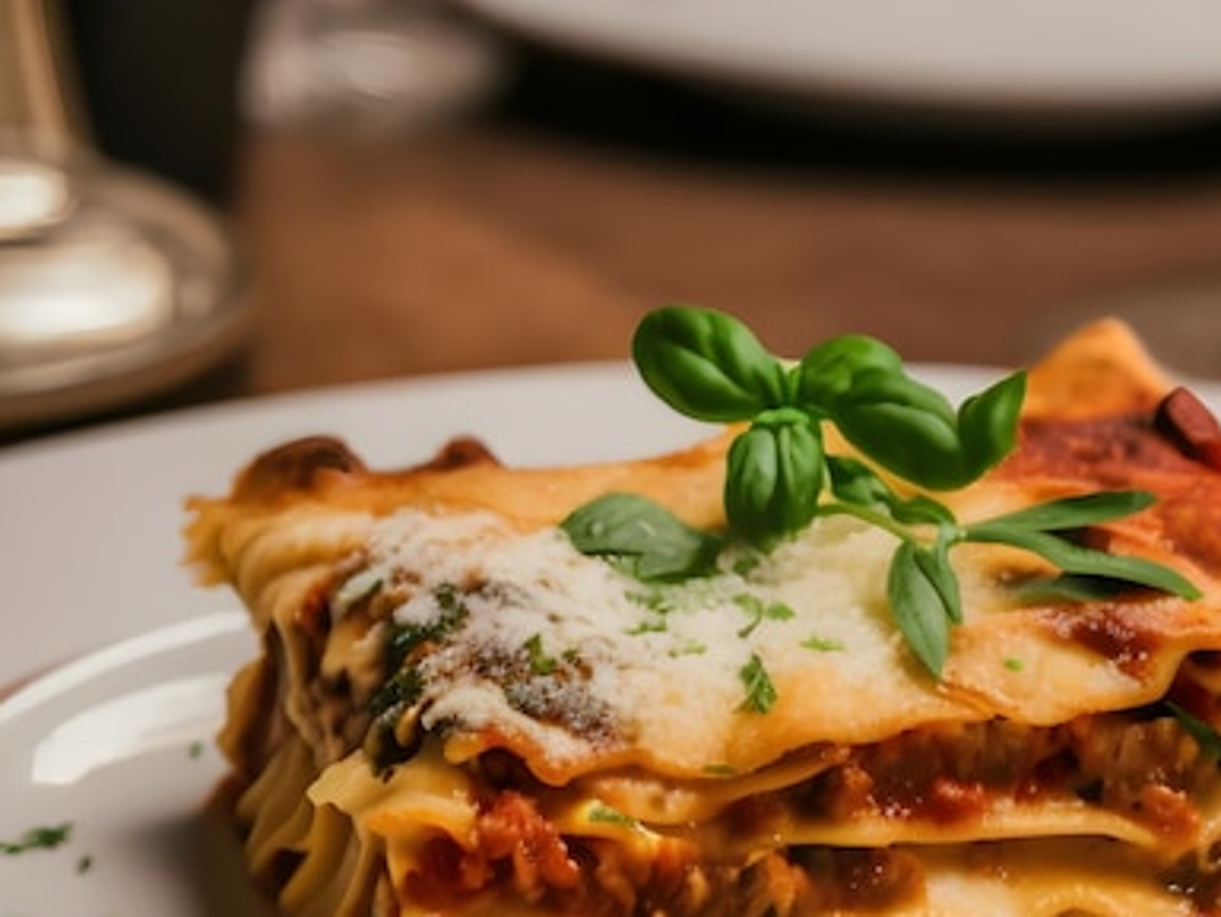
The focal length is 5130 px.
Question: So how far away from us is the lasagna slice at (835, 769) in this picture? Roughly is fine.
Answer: 0.53 m.

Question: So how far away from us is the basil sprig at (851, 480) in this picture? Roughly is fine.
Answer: 0.55 m.

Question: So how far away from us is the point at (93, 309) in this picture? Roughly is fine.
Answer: 0.69 m.

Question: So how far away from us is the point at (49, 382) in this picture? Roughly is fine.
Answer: 0.67 m.

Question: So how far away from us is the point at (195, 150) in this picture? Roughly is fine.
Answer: 0.84 m.

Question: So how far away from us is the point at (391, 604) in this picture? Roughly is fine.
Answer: 0.54 m.

